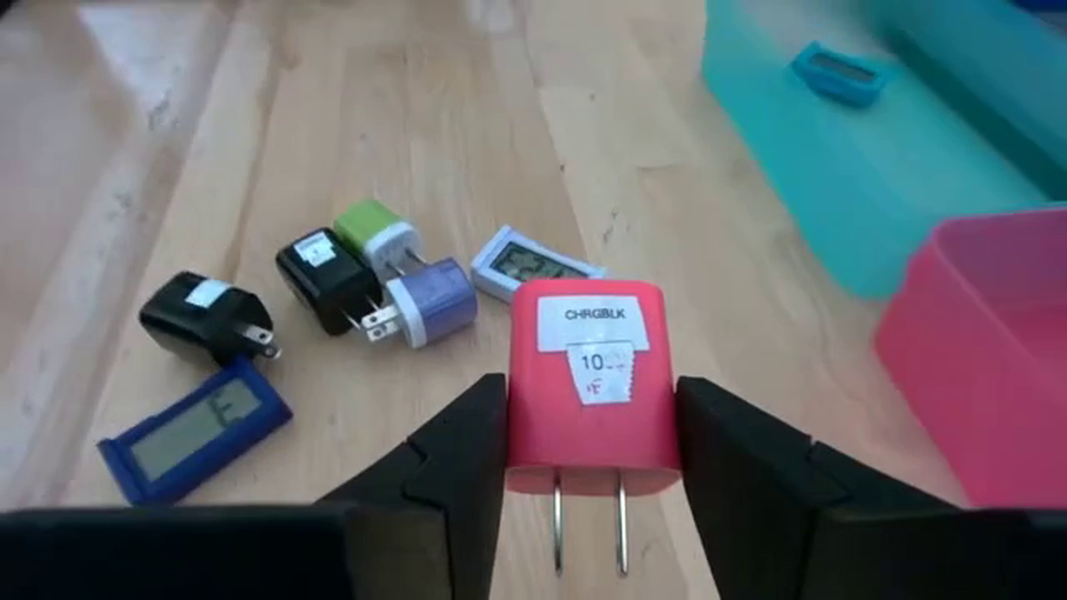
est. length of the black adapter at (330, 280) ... 0.047 m
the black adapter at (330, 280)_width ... 0.032 m
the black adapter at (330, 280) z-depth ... 0.242 m
